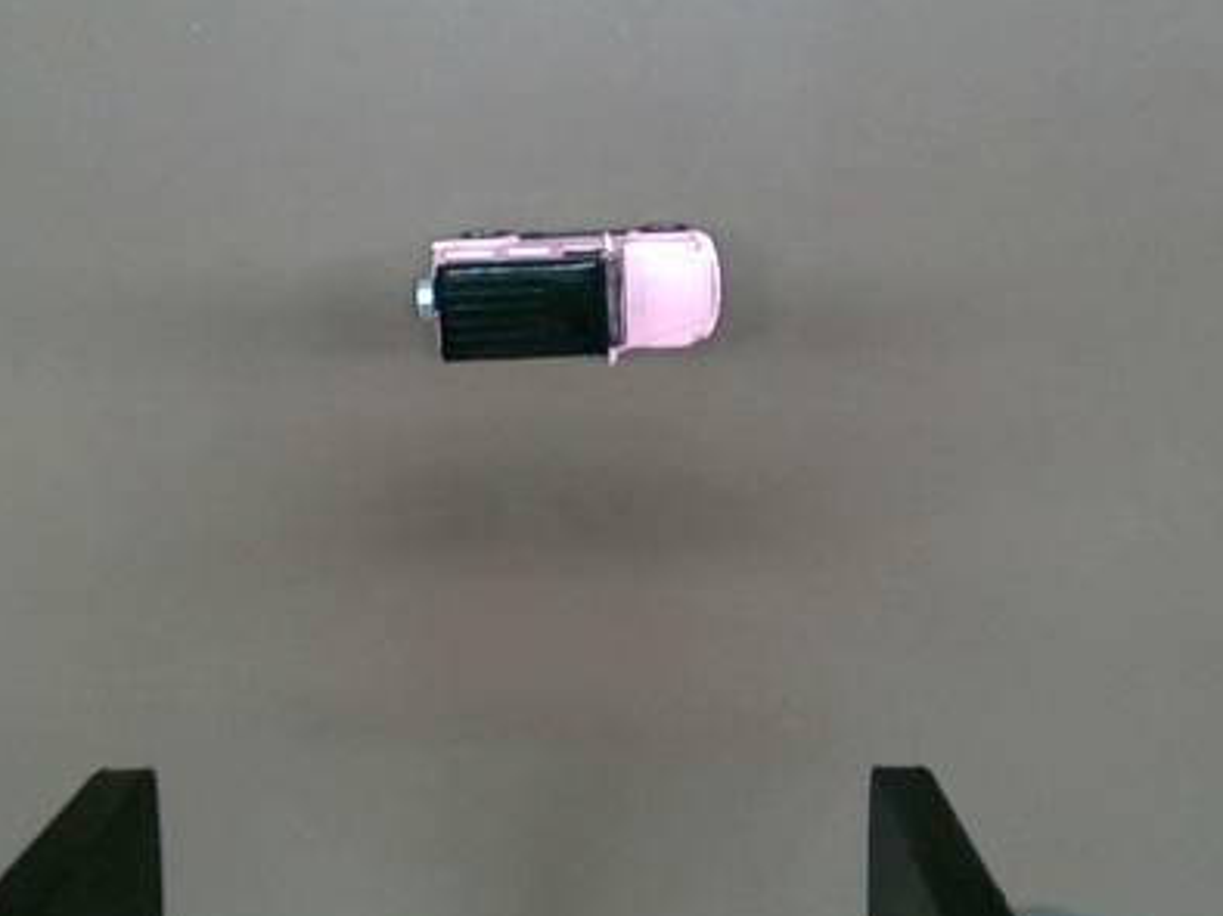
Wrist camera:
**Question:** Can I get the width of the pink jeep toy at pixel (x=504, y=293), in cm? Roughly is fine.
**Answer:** 5 cm wide.

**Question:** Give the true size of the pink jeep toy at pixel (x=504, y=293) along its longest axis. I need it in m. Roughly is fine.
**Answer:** That's around 0.13 m.

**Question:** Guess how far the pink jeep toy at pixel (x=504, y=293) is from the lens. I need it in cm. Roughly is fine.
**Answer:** I'd say 51 cm.

